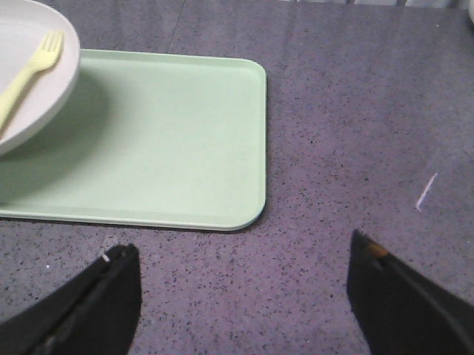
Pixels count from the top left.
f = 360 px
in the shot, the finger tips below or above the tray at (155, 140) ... below
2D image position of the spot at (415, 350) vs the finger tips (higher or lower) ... lower
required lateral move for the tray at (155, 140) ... left
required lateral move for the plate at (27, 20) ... left
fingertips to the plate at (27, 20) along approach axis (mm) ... 321
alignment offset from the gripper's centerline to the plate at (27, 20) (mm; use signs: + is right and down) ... -226, -82
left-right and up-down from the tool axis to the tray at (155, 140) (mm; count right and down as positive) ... -87, 35
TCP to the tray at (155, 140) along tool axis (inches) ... 10.5
